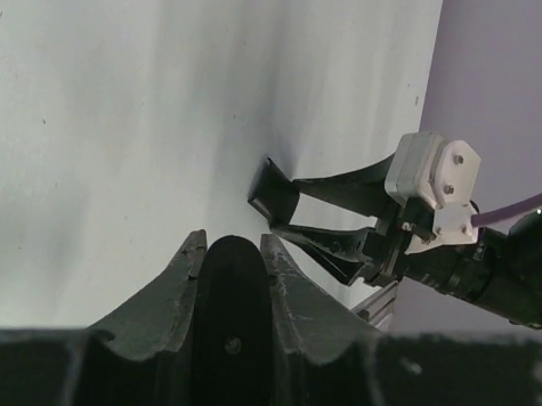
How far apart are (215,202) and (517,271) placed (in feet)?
0.653

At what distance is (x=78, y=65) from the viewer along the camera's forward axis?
214 millimetres

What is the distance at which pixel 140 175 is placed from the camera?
0.267 meters

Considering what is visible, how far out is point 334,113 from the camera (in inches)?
19.66

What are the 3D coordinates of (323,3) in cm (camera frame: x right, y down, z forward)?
(4.5, -17.4, 42.4)

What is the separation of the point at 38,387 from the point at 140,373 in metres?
0.023

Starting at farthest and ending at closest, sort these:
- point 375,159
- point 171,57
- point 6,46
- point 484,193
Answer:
1. point 484,193
2. point 375,159
3. point 171,57
4. point 6,46

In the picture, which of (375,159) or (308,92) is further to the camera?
(375,159)

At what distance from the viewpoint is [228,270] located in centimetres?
10.8

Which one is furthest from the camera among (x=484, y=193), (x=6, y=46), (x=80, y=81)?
(x=484, y=193)

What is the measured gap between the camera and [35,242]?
0.705 ft

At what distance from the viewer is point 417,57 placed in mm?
751

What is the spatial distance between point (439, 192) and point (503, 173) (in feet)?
2.137

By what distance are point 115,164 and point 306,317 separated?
0.617 feet

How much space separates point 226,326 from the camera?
3.94 inches

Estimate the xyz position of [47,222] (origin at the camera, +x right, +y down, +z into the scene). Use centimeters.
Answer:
(-10.2, 0.9, 21.8)

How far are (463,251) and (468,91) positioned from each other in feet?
2.001

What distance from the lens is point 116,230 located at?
26.0 centimetres

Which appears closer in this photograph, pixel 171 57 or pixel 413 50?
pixel 171 57

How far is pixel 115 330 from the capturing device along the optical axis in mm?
77

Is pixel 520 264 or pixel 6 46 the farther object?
pixel 520 264

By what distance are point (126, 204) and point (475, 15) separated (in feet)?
2.634

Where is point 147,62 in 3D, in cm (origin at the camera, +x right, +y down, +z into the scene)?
(-6.5, -7.4, 25.2)
